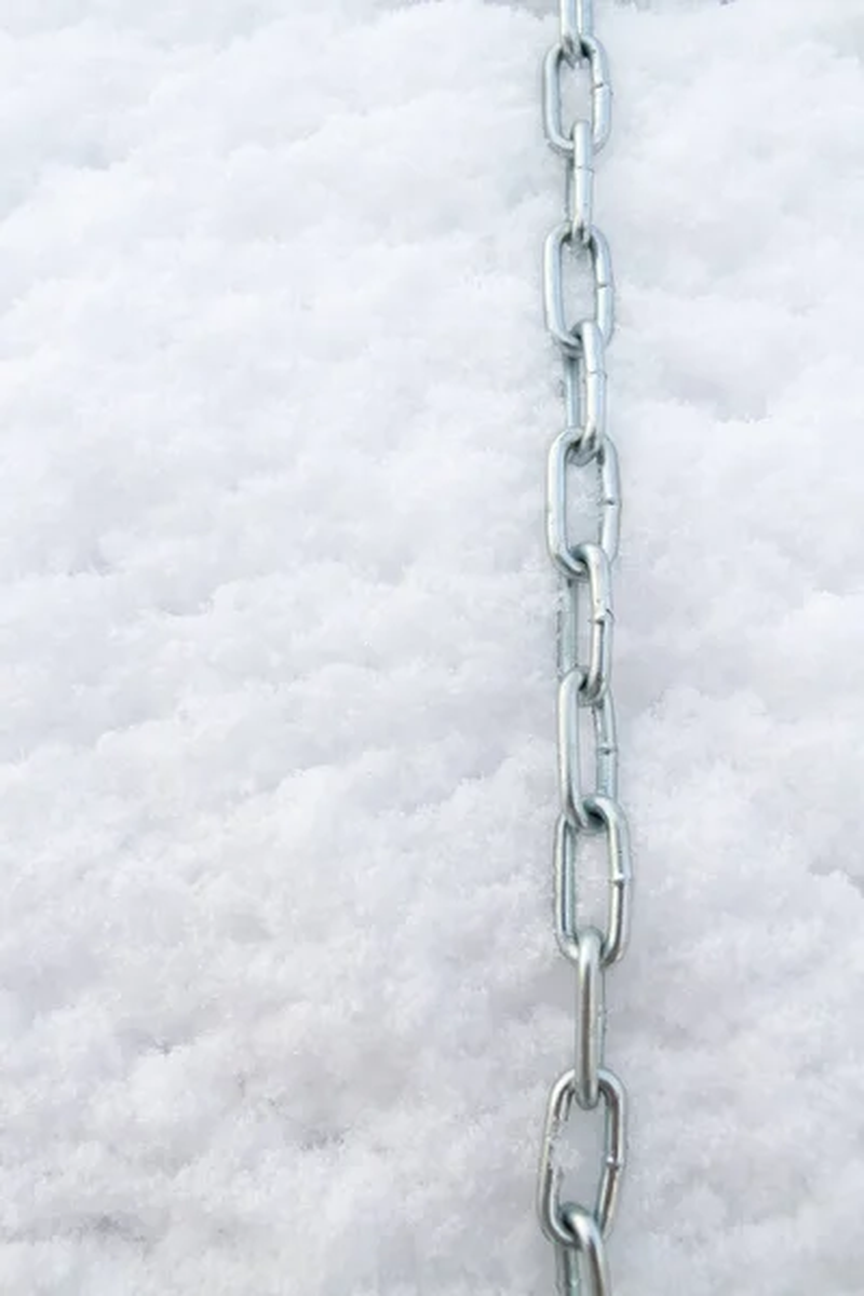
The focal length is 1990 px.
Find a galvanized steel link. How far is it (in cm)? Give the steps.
Pixel: (610, 1154)
Edges: (567, 1245), (603, 1068)
Size in the image = √((603 - 567)² + (1245 - 1068)²) = 181 px
True size ≈ 3.5 cm
Distance from the camera = focal length × true size / size in the image = 1990 × 3.5 / 181 = 38.5 cm
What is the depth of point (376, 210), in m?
0.471
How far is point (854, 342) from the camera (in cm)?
45.5
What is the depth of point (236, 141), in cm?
47.7
